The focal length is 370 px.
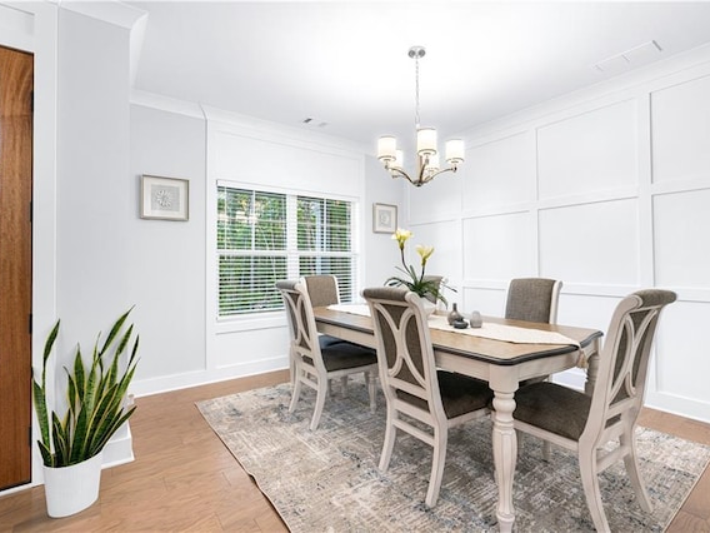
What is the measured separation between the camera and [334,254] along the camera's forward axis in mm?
4645

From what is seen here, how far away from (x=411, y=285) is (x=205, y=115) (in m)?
2.73

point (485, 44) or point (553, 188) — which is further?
point (553, 188)

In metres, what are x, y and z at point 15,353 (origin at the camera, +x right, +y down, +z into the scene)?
(-1.72, 0.44, 1.95)

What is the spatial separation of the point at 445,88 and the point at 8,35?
287cm

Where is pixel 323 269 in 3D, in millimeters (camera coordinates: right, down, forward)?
(-384, 38, 4581)

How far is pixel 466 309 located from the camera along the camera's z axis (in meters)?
4.34

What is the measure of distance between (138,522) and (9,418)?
887 mm

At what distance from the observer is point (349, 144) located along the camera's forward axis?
15.2 ft

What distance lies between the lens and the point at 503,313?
3912mm

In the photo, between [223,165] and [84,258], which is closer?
[84,258]

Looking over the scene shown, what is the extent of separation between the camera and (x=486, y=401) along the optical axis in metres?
1.86

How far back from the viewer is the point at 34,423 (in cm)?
199

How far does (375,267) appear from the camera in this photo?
493 cm

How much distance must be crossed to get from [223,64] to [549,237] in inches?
128

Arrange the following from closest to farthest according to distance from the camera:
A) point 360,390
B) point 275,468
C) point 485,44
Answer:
1. point 275,468
2. point 485,44
3. point 360,390

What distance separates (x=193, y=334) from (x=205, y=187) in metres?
1.44

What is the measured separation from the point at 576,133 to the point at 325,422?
3331 millimetres

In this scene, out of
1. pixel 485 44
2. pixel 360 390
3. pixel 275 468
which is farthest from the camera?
pixel 360 390

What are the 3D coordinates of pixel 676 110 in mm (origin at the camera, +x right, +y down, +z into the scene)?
(2485, -1200, 2728)

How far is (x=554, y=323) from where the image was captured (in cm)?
246

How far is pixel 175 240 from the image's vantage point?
11.7 feet
